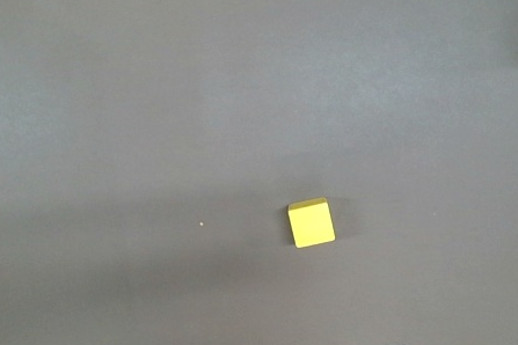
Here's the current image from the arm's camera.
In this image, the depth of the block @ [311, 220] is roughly 56 cm.
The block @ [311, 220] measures 5 cm across.
